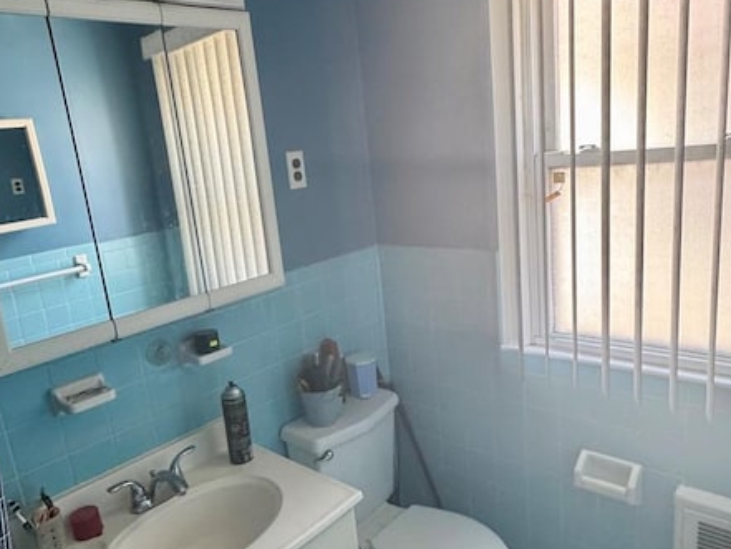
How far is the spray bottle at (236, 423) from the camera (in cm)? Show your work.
Edges: (231, 381), (241, 465)
Real size ≈ 23.1 cm
Size in pixels = sqrt((241 - 231)^2 + (465 - 381)^2) = 85 px
Focal length ≈ 550 px
Distance from the camera = focal length * real size / size in pixels = 550 * 23.1 / 85 = 149.5 cm
